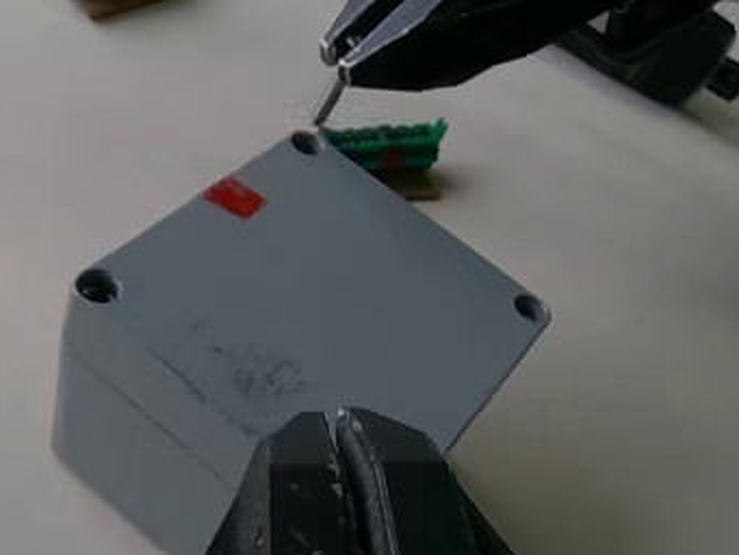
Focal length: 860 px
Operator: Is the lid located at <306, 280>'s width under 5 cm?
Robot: no
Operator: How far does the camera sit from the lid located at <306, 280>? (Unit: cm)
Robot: 16.8 cm
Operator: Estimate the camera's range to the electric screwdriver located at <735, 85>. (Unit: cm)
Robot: 35.0 cm
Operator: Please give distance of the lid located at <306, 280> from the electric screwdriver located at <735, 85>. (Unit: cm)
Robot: 28.2 cm
